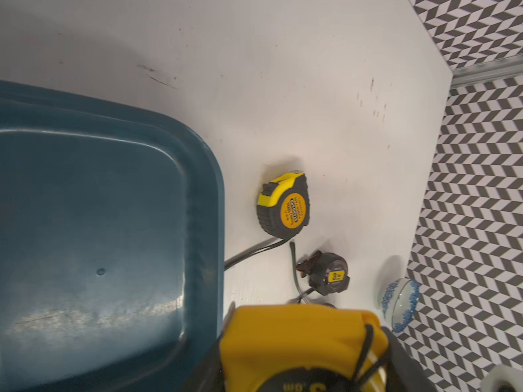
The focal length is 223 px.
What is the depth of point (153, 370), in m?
0.23
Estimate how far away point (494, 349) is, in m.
0.55
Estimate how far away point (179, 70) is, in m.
0.22
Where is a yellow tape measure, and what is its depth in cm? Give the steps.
Position in the image: (299, 334)
Opposite edges: (219, 348), (390, 348)
Apparent size = 390 - 219 = 171 px
Physical size ≈ 5.6 cm
Depth = focal length × physical size / apparent size = 223 × 5.6 / 171 = 7.3 cm
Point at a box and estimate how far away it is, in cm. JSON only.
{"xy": [78, 217], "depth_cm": 18.4}
